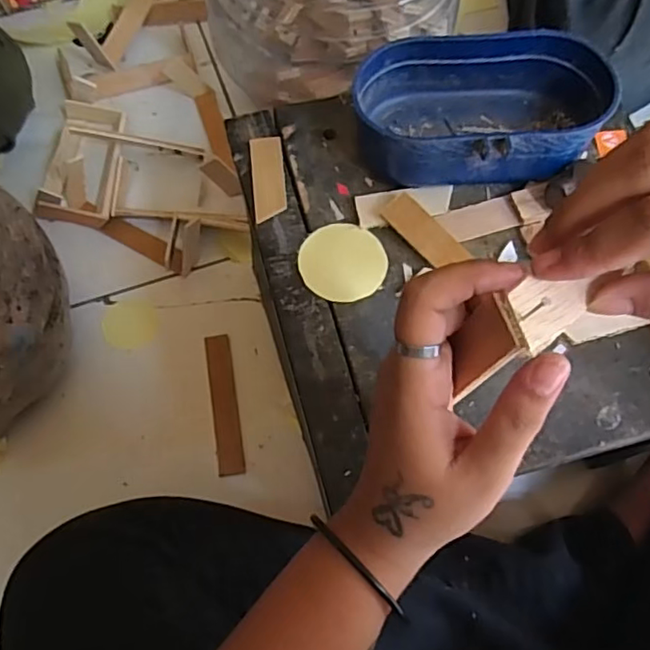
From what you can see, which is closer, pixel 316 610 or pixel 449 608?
pixel 316 610

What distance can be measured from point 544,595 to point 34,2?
2.719 feet

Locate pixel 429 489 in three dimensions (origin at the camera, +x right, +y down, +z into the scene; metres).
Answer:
(0.040, 0.063, 0.219)

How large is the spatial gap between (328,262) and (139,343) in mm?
269

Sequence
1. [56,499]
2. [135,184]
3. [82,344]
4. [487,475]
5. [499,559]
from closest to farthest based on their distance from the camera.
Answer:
[487,475] → [499,559] → [56,499] → [82,344] → [135,184]

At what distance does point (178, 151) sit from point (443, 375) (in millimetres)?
503

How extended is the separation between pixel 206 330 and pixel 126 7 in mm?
407

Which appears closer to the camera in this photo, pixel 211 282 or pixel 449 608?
pixel 449 608

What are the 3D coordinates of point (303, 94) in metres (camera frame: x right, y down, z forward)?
(-0.020, -0.214, 0.566)

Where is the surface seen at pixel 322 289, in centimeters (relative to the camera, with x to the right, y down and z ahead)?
(-0.1, -2.1, 36.3)

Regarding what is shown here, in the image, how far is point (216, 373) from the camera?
21.66 inches

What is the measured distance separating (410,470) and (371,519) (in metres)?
0.03

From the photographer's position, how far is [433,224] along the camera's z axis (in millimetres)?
371

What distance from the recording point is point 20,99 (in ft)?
2.00

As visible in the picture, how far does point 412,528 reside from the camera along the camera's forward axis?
0.746ft

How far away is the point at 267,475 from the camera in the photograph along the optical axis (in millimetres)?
519

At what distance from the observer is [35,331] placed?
45.8 centimetres

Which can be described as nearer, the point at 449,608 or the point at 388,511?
the point at 388,511

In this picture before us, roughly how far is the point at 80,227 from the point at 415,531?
0.49 m

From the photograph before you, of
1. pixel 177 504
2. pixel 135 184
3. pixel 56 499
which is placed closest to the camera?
pixel 177 504

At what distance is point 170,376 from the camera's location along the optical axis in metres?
0.55

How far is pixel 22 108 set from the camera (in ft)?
2.01

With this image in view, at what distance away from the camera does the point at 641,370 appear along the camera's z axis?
1.120 ft
